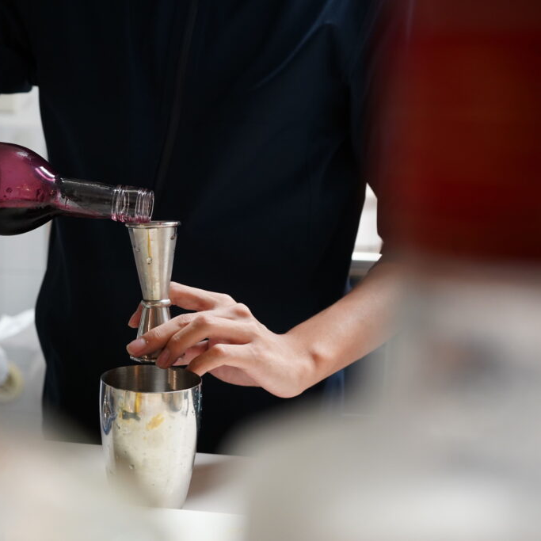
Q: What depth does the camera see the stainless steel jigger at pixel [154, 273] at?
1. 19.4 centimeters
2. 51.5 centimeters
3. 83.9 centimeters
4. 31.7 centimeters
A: 3
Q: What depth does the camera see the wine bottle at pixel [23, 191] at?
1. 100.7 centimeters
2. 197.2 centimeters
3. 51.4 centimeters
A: 1
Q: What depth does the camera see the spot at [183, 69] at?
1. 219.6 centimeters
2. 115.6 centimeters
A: 2
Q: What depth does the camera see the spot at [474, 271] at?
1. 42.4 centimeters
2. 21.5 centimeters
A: 1
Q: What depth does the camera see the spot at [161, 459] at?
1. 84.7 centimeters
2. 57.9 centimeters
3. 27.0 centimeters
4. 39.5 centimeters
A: 1
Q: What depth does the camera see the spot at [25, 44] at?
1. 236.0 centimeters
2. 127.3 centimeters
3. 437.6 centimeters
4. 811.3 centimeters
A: 2
